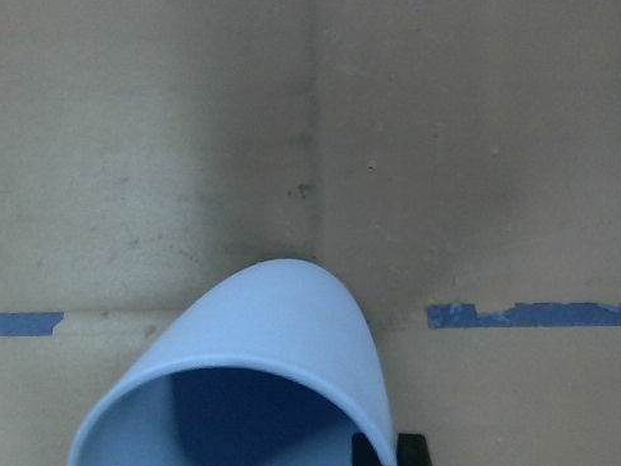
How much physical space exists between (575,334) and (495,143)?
0.278ft

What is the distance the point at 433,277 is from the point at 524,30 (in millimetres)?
97

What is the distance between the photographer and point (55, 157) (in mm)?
232

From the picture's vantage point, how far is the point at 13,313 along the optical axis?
9.81 inches

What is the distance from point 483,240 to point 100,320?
0.157 metres

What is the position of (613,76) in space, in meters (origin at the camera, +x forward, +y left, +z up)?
(0.208, -0.109, 0.056)

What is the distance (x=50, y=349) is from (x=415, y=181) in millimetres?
164

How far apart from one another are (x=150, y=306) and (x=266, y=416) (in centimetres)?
6.5

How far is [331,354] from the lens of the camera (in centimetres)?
15.1

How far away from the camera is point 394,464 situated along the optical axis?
0.135 meters

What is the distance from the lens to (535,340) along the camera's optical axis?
23.4 centimetres

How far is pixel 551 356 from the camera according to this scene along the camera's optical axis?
23.5 centimetres

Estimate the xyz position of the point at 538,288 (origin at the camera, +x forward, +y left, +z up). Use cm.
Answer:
(22.9, -9.0, -2.2)

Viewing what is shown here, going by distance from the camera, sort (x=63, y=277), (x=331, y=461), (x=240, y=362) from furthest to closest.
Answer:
1. (x=63, y=277)
2. (x=331, y=461)
3. (x=240, y=362)

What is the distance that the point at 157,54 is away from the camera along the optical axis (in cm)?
22.0

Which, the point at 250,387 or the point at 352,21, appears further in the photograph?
the point at 250,387

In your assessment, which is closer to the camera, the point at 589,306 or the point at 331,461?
the point at 331,461

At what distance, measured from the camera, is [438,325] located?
0.236 m

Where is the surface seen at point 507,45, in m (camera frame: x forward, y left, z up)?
(0.209, -0.070, 0.067)

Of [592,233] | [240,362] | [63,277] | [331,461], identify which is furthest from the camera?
[63,277]

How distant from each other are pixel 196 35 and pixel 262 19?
0.079 feet

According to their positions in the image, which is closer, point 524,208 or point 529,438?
point 524,208

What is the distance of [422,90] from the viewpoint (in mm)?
215
